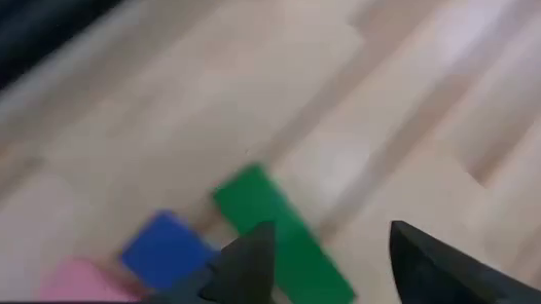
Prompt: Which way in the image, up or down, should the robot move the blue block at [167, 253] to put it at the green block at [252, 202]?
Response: up

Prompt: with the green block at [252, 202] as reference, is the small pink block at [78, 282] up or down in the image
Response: down

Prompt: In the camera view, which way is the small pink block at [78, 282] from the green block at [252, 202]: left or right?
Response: left

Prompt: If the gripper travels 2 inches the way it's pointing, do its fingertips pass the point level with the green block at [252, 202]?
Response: yes

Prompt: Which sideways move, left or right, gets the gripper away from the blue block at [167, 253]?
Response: right

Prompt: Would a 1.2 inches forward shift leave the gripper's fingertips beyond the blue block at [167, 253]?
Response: yes

